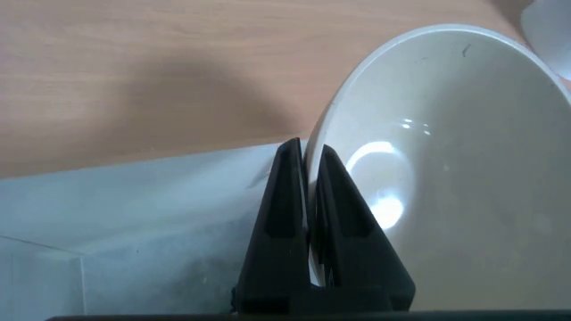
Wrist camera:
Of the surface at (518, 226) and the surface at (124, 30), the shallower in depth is the surface at (518, 226).
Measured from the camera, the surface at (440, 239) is 16 cm away.
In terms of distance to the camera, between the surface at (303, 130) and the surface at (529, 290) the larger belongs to the surface at (303, 130).
